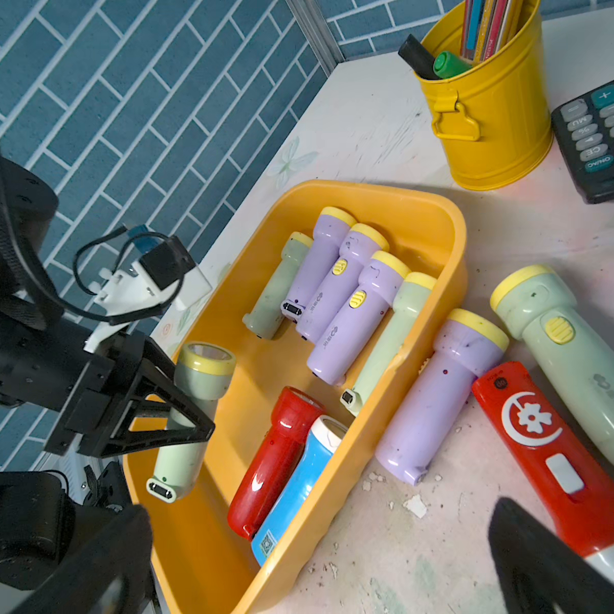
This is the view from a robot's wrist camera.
**Operator question: is the gripped pale green flashlight at x=178, y=461 on the right of the gripper?**
No

